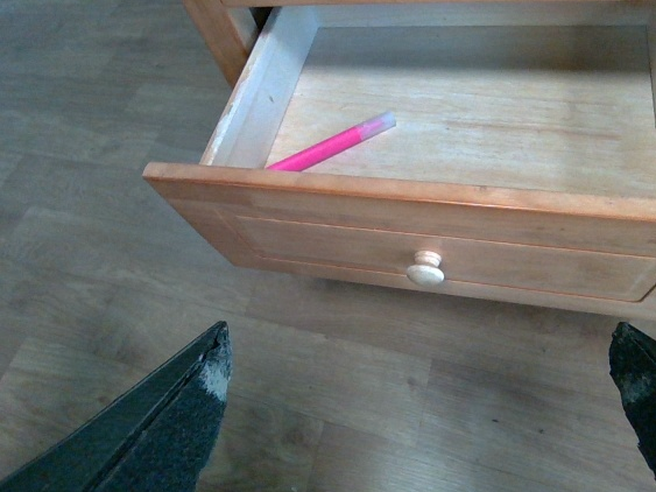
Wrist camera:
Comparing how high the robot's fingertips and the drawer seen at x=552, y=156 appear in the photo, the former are lower.
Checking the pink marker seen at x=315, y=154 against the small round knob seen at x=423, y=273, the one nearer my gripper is the small round knob.
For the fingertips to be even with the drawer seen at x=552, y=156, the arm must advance 0.279 m.
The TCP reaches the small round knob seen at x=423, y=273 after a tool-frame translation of 0.024 m to the right, 0.105 m down and 0.170 m forward.
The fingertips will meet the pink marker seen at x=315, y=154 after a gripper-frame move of 0.060 m to the left, 0.078 m down and 0.310 m forward.
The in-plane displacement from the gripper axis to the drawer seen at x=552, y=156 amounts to 0.136 m to the right and 0.067 m down.
